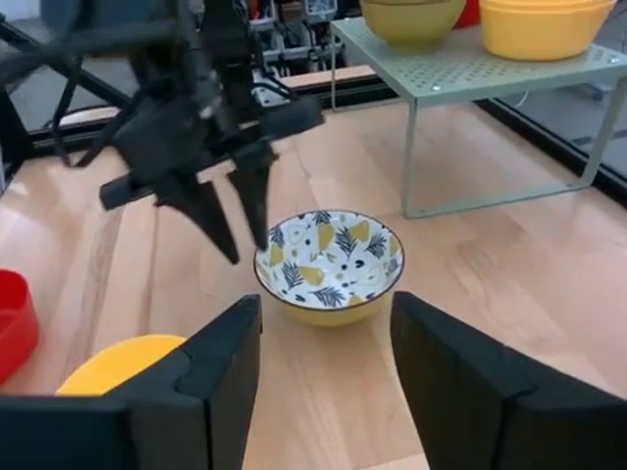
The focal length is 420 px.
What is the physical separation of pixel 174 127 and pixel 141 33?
5.4cm

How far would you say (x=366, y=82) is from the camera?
28.88 inches

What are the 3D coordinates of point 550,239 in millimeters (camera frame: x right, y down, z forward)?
(230, 4, 429)

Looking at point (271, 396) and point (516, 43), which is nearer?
point (271, 396)

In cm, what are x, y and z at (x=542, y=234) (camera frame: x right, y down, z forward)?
(22.5, -0.1, 43.5)

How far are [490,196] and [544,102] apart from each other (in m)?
2.579

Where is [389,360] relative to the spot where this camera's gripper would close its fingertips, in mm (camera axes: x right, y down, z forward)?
(56, 78, 221)

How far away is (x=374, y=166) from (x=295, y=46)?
1.864 m

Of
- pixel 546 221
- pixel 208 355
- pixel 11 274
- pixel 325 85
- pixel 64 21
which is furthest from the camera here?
pixel 325 85

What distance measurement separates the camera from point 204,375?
62 mm

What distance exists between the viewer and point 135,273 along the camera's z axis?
0.421 m

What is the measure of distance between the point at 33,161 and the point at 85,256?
11.86 inches

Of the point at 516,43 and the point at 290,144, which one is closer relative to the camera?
the point at 516,43

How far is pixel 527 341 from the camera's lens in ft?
1.114

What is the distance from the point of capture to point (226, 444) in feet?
0.226

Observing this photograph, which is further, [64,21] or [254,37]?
[254,37]

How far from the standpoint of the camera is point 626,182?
1.531ft

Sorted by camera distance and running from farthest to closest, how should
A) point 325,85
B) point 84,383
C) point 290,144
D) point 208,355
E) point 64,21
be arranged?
point 325,85 → point 290,144 → point 84,383 → point 64,21 → point 208,355

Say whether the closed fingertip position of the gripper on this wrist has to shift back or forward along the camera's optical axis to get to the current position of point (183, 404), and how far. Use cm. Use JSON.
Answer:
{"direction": "back", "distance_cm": 5.7}

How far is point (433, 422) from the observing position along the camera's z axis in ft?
0.275

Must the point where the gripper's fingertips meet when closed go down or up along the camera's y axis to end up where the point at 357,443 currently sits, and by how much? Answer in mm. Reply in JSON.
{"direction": "down", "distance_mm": 119}

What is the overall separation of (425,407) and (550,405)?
0.034 metres

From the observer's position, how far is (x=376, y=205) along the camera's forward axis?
1.603 ft

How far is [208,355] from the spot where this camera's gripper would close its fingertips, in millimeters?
45

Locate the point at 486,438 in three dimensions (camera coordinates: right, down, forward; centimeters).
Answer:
(2.6, 3.1, 6.6)

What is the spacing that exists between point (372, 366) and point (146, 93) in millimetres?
260

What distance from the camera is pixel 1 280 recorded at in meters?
0.366
